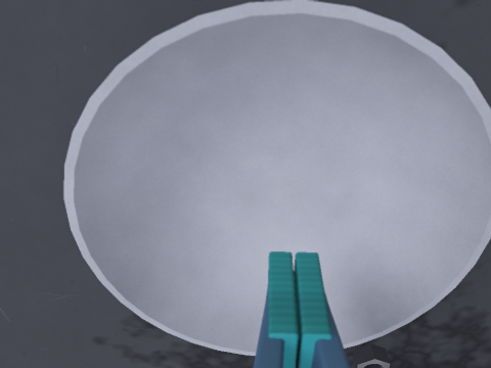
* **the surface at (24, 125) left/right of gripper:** left
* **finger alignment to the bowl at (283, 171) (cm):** left: 0.2, up: 1.8
